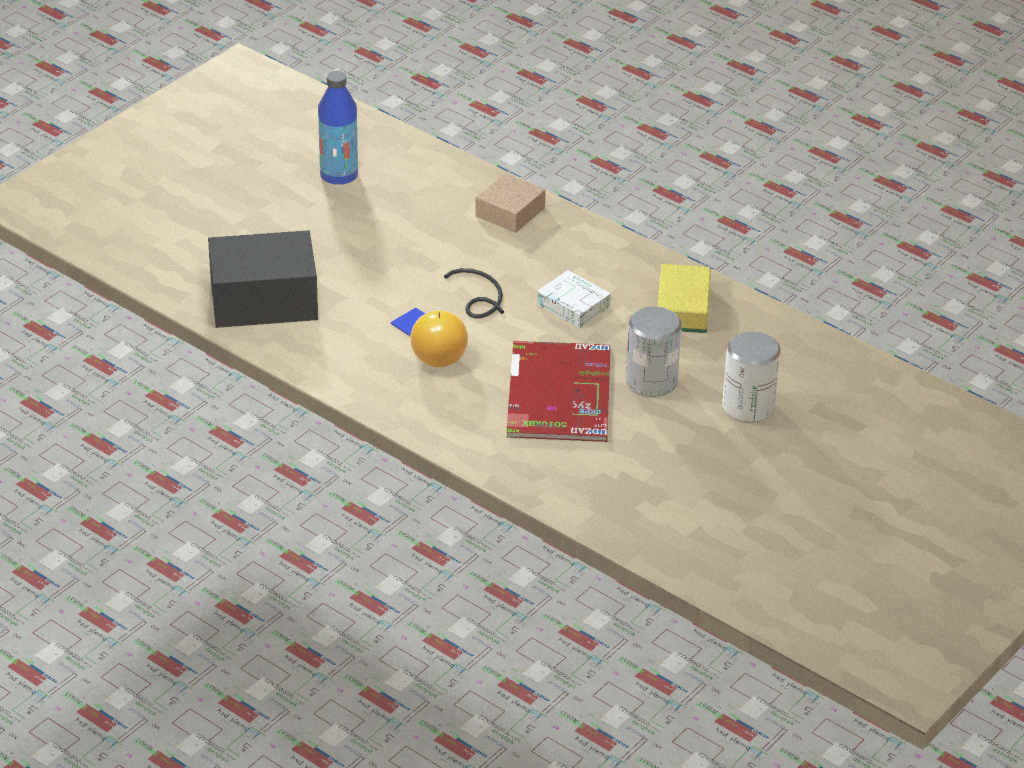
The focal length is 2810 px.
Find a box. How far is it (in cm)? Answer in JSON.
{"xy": [263, 278], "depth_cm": 402.8}
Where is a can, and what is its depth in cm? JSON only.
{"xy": [653, 351], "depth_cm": 390.7}
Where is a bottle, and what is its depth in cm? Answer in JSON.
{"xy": [338, 132], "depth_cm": 429.0}
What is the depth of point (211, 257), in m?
4.06
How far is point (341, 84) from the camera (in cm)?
425.5
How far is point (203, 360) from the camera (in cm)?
519.3
